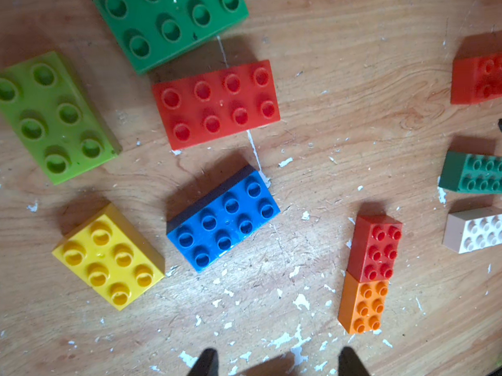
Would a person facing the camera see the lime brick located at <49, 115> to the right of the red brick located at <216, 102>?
yes
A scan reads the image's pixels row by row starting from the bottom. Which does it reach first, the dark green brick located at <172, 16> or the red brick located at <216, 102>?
the red brick
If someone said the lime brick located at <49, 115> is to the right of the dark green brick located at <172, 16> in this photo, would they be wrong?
yes
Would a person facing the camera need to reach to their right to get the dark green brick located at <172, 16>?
yes
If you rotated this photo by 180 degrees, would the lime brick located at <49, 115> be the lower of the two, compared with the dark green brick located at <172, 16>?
no
